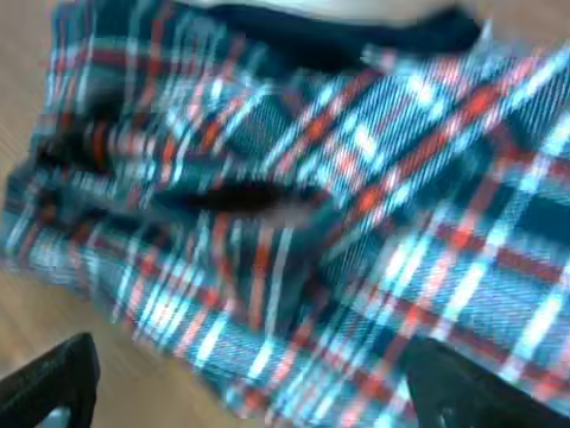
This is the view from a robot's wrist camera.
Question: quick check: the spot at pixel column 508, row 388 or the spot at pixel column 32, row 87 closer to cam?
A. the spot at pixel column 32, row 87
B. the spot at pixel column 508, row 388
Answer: B

